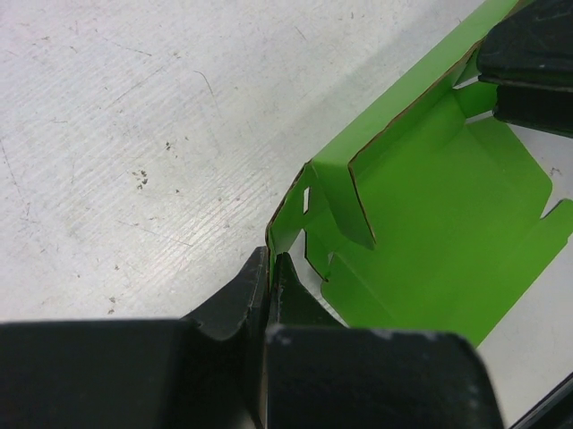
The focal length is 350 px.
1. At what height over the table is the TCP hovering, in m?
0.067
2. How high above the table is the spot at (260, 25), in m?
0.000
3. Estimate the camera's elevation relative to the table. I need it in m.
0.217
